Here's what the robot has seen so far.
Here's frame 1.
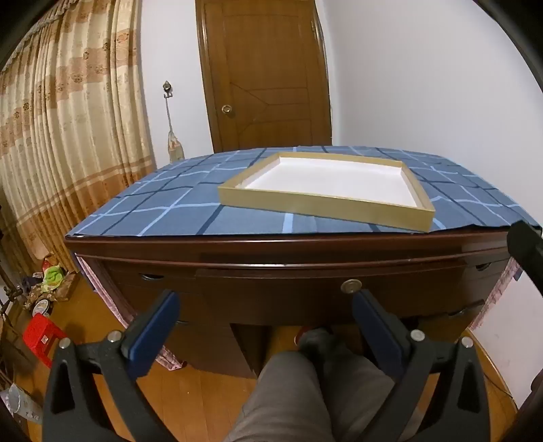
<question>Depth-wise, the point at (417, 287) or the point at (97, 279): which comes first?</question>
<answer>point at (417, 287)</answer>
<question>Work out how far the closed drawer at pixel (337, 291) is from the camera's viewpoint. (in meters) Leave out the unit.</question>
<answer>0.265</answer>
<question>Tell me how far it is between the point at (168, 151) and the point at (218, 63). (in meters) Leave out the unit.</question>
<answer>0.716</answer>
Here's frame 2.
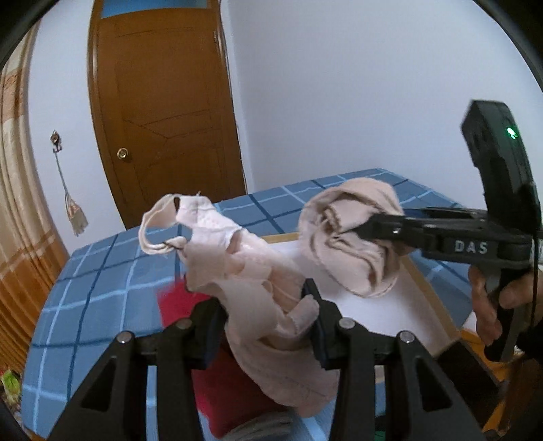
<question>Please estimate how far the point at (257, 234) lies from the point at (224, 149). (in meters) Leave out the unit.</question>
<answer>1.038</answer>
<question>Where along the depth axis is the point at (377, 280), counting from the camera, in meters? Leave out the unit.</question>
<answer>0.164</answer>
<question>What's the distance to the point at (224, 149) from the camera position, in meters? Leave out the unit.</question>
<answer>1.266</answer>
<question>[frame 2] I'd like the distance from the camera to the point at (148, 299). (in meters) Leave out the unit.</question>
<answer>0.285</answer>
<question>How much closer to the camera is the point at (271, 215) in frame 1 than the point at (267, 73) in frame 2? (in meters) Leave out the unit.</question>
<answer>0.631</answer>
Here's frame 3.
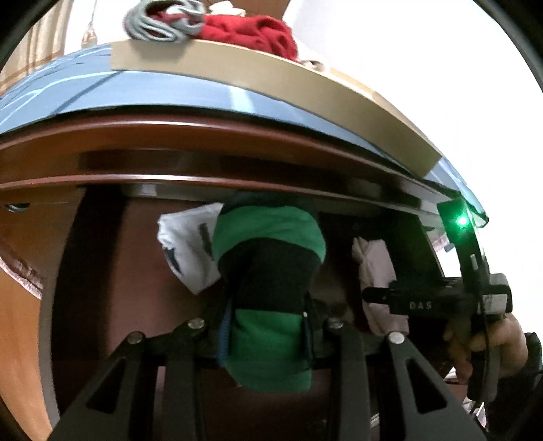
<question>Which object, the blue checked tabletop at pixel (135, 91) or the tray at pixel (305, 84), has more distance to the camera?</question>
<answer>tray</answer>
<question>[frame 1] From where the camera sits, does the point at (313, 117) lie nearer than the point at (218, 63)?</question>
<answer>No.</answer>
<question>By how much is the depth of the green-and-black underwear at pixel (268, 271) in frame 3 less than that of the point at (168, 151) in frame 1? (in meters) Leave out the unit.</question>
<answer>1.150</answer>
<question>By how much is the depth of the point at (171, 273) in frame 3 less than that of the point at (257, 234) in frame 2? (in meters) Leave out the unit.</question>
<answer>0.234</answer>
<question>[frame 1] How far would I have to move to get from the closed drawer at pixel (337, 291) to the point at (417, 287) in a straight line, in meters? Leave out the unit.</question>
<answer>0.141</answer>
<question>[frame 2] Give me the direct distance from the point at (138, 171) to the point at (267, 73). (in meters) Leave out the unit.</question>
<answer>0.927</answer>
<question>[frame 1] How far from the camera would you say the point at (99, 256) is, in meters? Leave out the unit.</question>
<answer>0.314</answer>
